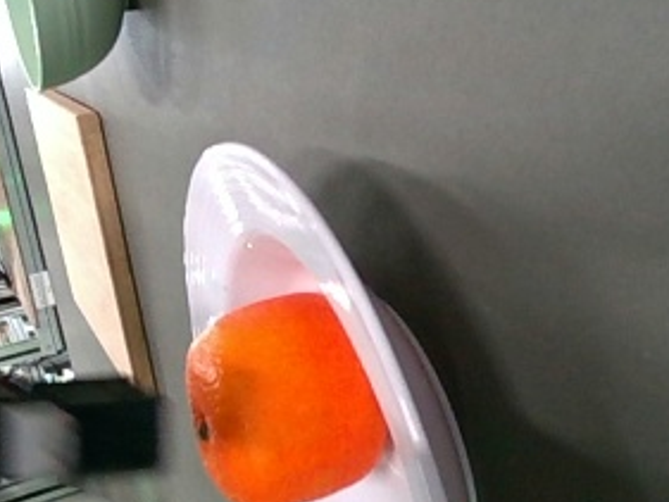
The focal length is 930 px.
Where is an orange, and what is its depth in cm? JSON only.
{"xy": [282, 396], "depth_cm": 26.6}
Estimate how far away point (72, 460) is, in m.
0.265
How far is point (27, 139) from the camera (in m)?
1.171
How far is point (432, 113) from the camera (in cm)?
23.8
